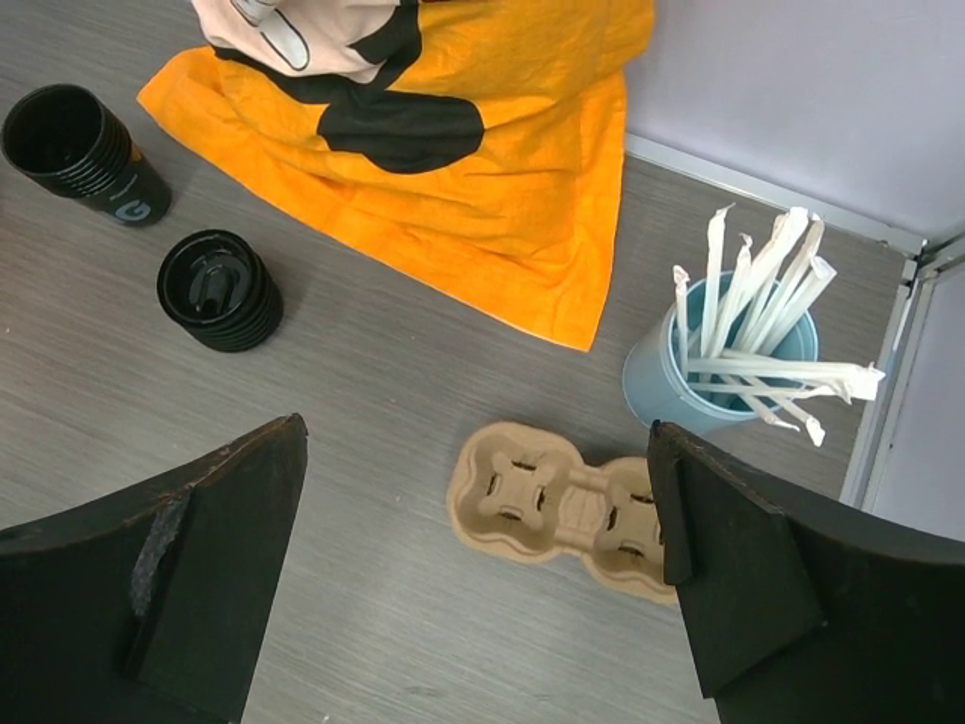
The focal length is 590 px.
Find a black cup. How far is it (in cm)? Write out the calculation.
Pixel: (65, 142)
Edges: (64, 197), (117, 118)
Span in pixels = sqrt((117 - 64)**2 + (197 - 118)**2) = 95 px
True span ~ 8.5 cm
Depth = focal length * true span / span in pixels = 590 * 8.5 / 95 = 52.8 cm
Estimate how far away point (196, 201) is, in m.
0.616
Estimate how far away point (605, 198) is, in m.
0.554
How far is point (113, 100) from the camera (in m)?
0.646
